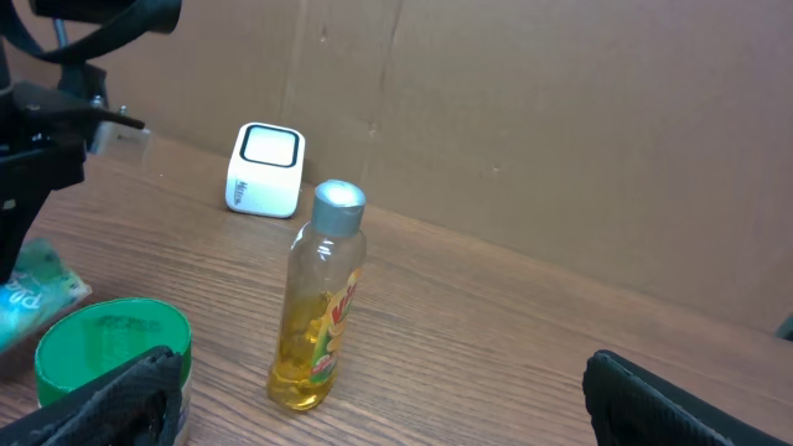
Which of the yellow bottle at (328, 247) or the mint-green packet at (45, 289) could be slid right, as the camera sees it, without getting any closer to the other?
Answer:
the yellow bottle
To crop away whatever lies beyond the yellow bottle at (328, 247), on the side opposite the mint-green packet at (45, 289), which edge of the image would you trim, right or left?
Answer:
right
